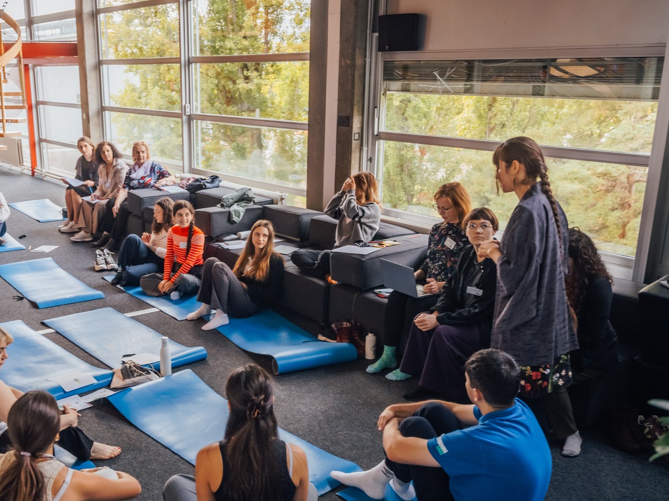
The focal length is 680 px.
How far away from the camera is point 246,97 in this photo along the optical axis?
8.77 metres

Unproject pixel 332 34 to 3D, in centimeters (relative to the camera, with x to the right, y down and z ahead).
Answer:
(-3, -220, 705)

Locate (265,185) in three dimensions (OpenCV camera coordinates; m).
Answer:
(-0.90, -0.84, 8.68)

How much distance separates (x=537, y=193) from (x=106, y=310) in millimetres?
4016

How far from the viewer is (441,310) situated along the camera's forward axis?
469 centimetres

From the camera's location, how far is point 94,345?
5.24m

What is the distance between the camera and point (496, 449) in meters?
2.71

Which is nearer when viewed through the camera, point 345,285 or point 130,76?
point 345,285

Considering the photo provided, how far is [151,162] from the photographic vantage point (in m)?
8.88

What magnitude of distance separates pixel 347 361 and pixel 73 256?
13.9 feet

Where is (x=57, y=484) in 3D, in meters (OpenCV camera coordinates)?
(-0.98, 0.83, 2.27)

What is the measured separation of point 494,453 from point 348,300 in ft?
9.42

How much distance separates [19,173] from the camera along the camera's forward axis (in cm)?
1418

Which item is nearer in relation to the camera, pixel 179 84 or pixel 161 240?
pixel 161 240

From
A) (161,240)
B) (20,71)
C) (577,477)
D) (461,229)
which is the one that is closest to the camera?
(577,477)

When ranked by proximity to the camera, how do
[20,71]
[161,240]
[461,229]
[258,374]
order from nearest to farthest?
[258,374] < [461,229] < [161,240] < [20,71]

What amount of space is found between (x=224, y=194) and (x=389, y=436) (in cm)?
541

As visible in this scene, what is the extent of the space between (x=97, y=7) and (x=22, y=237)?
502cm

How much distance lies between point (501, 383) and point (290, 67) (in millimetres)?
6034

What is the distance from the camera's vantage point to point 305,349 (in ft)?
17.0

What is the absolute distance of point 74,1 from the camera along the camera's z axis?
40.1 ft

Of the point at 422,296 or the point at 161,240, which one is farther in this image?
the point at 161,240

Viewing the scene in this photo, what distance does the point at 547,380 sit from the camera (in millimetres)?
3853
